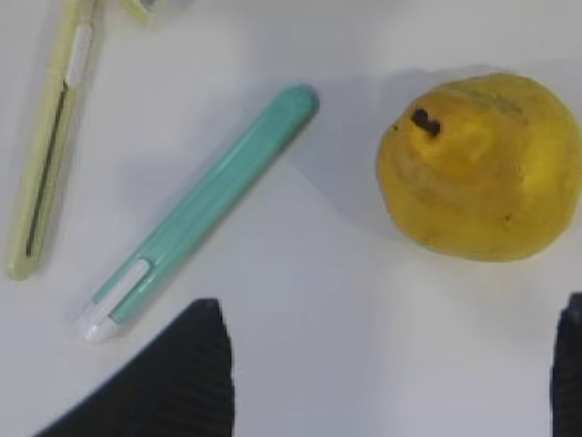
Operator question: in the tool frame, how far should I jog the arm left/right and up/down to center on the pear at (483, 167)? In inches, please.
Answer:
right: 1.2; down: 0.9
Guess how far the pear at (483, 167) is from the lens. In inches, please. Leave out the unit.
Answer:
9.0
